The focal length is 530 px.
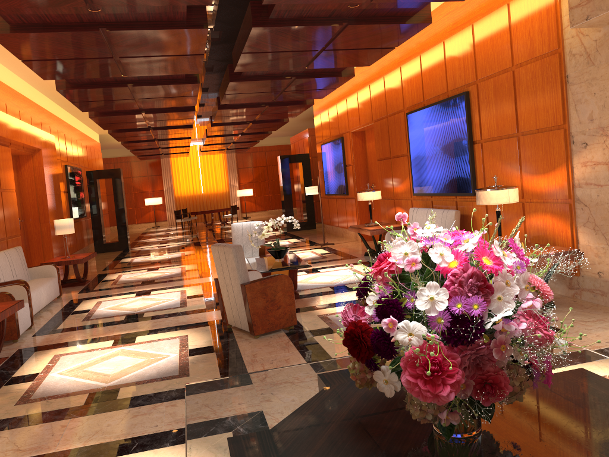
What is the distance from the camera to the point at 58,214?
39.0 ft

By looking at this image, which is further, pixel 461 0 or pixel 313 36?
pixel 313 36

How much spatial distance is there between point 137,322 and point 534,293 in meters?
5.84

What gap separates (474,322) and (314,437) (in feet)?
2.11

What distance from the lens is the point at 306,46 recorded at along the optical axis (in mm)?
6837

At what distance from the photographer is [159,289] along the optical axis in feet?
28.6

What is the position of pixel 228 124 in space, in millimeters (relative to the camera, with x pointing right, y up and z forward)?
(-2066, 2269, 14356)

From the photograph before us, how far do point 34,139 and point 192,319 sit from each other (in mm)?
6377

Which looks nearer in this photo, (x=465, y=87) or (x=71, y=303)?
(x=465, y=87)

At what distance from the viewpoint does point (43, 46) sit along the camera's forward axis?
19.0ft

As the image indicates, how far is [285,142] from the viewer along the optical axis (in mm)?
28888

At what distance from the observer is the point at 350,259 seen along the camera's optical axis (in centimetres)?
1009

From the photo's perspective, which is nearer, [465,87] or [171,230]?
[465,87]

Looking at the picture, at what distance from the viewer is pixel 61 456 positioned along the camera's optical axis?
3.21 meters

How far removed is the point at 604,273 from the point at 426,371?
486 cm

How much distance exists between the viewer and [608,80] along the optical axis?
503 cm

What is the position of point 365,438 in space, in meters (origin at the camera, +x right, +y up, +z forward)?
(0.18, -0.69, 1.56)

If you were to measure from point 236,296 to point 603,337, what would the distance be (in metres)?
3.38

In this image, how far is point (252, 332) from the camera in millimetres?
5296

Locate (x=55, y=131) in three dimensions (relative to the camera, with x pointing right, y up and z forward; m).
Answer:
(-6.19, 1.89, 13.11)

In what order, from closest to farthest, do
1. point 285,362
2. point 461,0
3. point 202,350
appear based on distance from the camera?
point 285,362, point 202,350, point 461,0

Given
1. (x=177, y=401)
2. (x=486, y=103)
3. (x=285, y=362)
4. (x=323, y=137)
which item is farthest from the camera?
(x=323, y=137)

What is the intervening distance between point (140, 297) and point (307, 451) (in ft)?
23.3
